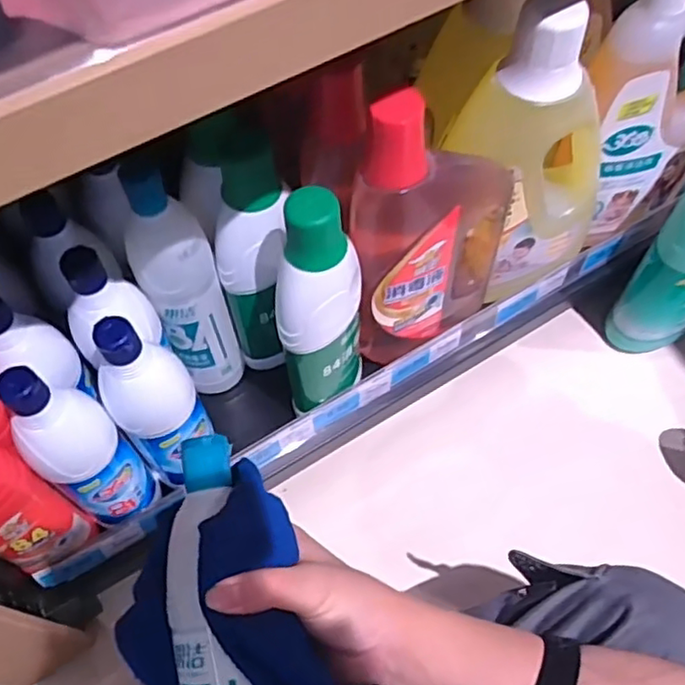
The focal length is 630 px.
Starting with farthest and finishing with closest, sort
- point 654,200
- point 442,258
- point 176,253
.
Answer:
point 654,200, point 442,258, point 176,253

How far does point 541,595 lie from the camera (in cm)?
42.4

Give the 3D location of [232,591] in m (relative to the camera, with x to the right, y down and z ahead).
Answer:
(-0.055, 0.127, 0.299)

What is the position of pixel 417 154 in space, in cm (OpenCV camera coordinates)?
(5.3, -12.6, 47.5)

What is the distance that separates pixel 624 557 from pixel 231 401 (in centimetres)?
49.4

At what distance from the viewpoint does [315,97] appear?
0.493 m

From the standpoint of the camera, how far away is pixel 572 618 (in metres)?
0.387

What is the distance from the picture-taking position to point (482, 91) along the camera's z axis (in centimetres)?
55.0

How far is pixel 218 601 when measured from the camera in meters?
0.299

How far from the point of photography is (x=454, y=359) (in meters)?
0.678

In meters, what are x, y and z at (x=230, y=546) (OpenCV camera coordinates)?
(-0.058, 0.107, 0.312)

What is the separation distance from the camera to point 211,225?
0.539 metres

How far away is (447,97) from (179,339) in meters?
0.335

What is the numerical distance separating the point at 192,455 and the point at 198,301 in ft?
0.696

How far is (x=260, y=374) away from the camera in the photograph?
2.217 feet

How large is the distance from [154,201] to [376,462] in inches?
15.75

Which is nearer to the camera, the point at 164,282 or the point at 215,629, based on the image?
the point at 215,629

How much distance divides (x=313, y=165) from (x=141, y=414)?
0.782ft

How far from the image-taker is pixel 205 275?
1.761 feet

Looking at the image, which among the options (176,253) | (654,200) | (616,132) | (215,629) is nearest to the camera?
(215,629)

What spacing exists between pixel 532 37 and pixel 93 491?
18.68 inches

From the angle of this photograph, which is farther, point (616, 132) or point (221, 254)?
point (616, 132)

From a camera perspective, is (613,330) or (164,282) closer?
(164,282)
